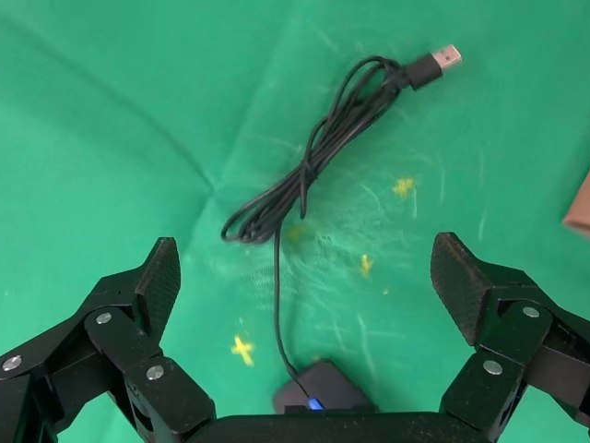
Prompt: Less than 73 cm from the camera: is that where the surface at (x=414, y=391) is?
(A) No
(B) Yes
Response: (B) Yes

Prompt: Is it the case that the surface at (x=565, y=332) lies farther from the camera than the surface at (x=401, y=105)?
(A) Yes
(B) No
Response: (B) No

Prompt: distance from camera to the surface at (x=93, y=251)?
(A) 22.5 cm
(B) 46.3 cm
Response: (A) 22.5 cm

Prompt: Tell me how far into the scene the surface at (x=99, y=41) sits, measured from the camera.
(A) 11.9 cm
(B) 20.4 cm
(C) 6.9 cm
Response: (B) 20.4 cm

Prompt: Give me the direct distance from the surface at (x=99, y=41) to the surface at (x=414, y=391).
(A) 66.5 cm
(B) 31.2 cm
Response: (B) 31.2 cm

